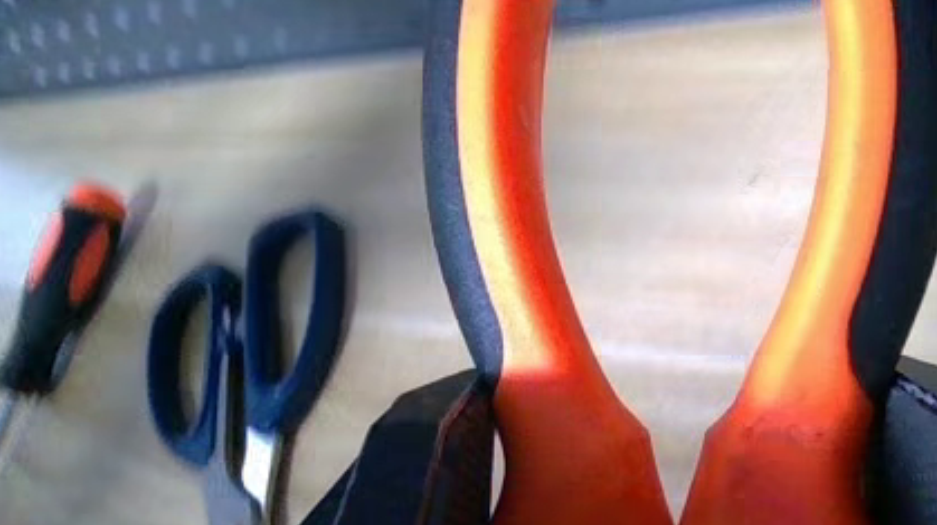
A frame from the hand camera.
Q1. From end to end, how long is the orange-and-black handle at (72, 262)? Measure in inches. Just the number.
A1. 3

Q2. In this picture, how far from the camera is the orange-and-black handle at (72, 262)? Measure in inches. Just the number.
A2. 14

